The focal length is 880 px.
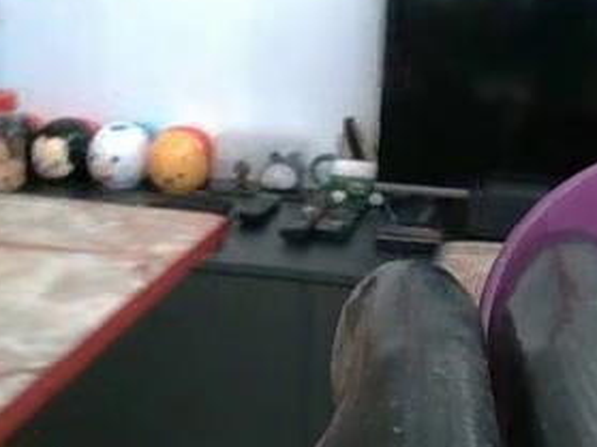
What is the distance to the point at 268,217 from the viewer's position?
140.3 centimetres

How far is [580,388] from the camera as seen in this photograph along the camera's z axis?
0.224 feet

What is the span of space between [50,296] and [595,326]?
0.630 metres

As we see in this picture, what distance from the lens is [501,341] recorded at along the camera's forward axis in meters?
0.087

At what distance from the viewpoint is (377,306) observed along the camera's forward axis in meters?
0.089

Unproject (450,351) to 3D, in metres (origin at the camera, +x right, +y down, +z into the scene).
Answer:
(0.014, 0.012, 0.076)

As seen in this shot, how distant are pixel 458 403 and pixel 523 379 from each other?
11 mm

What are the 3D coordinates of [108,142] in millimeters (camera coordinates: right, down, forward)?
(-321, -137, 1542)

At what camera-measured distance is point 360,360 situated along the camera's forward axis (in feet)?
0.265

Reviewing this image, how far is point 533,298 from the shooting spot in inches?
3.46

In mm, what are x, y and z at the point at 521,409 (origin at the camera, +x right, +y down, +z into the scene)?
(19, 16, 73)

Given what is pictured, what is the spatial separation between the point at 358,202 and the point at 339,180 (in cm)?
5.3

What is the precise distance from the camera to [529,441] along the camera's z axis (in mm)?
69

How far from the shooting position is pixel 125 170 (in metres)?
1.545

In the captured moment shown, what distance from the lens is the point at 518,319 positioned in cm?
8.5
